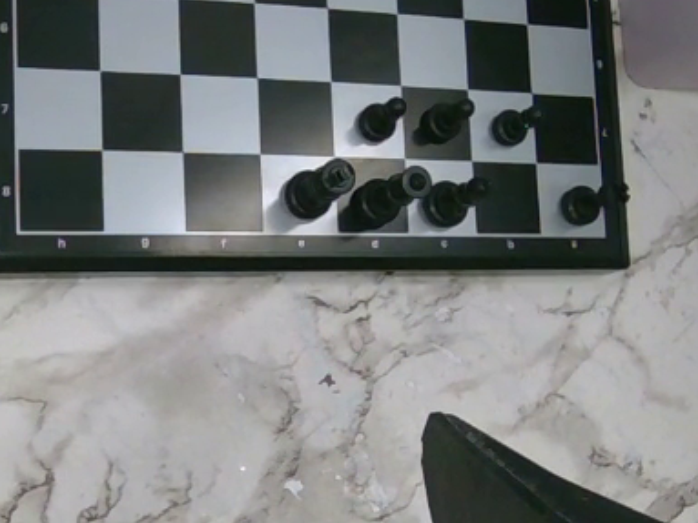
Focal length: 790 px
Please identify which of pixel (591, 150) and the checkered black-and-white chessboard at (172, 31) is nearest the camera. the checkered black-and-white chessboard at (172, 31)
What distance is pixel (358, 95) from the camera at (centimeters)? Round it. 34 cm
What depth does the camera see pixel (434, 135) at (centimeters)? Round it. 35 cm
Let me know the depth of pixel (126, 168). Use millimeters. 301 mm
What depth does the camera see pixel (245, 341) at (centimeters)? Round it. 33 cm
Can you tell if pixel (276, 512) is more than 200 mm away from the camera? yes
